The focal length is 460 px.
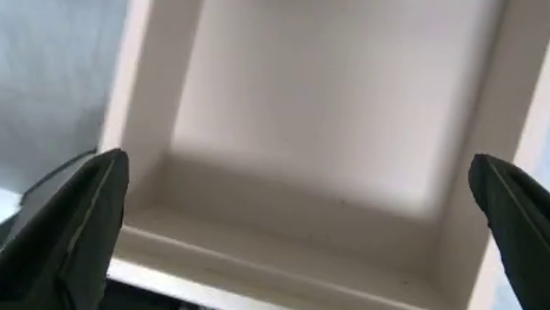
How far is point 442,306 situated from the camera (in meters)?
0.393

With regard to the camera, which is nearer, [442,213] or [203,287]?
[203,287]

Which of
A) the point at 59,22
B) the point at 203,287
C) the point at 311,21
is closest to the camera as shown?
the point at 203,287

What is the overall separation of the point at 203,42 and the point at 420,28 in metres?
0.228

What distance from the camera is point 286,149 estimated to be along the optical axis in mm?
500

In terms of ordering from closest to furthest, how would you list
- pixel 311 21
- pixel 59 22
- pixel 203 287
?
pixel 203 287 < pixel 311 21 < pixel 59 22

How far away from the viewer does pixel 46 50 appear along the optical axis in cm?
91.9

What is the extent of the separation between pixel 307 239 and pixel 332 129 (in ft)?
0.411

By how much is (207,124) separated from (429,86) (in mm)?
240

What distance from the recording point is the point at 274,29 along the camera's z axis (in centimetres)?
48.9

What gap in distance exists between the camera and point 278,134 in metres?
0.498

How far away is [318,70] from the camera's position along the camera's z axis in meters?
0.484

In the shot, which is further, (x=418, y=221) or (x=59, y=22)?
(x=59, y=22)

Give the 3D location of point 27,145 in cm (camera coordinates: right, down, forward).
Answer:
(-51.9, -2.0, 94.0)

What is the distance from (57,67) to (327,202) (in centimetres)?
68.9

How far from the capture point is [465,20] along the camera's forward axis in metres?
0.459

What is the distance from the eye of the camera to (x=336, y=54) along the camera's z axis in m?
0.479

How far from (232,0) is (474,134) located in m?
0.287

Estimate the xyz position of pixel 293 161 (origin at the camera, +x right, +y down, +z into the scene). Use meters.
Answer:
(0.020, 0.008, 0.501)

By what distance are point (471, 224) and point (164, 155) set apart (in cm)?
32.5

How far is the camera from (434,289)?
44.0 centimetres

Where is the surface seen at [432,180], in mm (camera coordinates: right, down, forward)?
(168, 27, 485)
